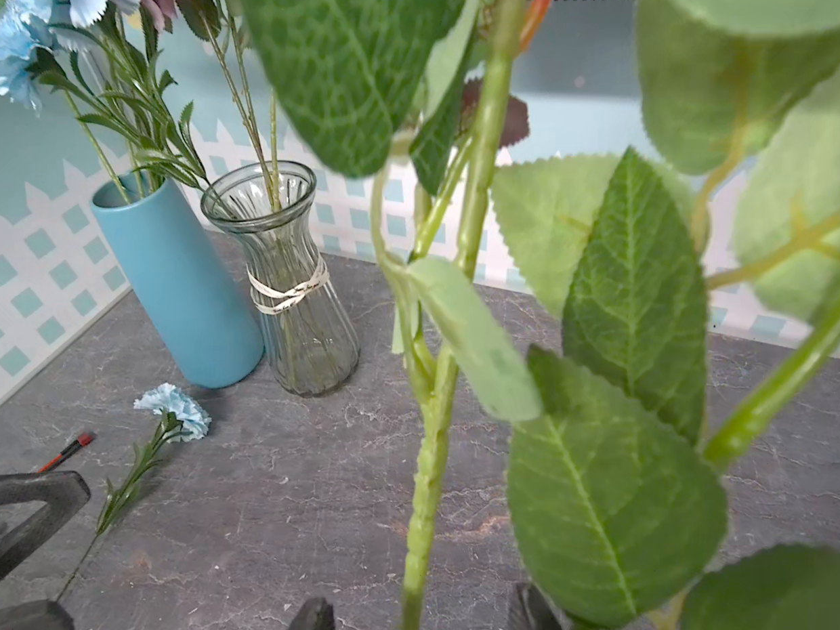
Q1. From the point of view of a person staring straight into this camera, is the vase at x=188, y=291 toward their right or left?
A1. right

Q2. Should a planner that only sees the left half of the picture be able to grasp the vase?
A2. yes

